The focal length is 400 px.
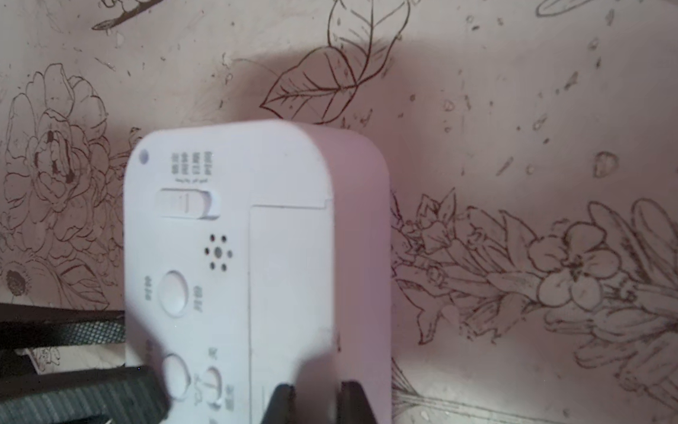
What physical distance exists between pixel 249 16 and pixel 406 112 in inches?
2.98

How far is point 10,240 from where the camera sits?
0.24 meters

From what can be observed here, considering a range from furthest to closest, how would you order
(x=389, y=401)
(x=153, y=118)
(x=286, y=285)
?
(x=153, y=118), (x=389, y=401), (x=286, y=285)

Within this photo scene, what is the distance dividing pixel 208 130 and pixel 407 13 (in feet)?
0.24

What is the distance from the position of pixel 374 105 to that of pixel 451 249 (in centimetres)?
5.0

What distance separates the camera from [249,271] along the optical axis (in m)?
0.10

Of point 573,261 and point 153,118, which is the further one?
point 153,118

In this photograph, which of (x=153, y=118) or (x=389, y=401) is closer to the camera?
(x=389, y=401)

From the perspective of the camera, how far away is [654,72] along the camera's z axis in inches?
4.06

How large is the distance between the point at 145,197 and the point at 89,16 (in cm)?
14.1

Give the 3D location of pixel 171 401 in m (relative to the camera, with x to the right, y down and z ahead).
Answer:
(-0.050, 0.051, 0.119)

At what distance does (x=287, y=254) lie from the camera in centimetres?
9.7

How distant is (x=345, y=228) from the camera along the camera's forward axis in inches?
3.85

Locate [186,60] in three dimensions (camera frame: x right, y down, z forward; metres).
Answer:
(-0.068, -0.063, 0.169)

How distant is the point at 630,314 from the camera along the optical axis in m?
0.11

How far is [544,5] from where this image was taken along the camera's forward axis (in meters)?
0.11

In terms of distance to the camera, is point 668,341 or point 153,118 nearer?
point 668,341

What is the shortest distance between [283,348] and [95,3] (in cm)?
19.8

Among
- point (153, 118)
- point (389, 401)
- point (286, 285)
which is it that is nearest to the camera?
point (286, 285)

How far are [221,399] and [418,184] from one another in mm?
82

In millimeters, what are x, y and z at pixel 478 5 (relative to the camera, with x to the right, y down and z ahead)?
(42, -58, 119)

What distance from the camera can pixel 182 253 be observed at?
11.3 cm

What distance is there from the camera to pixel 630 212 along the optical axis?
0.355 ft
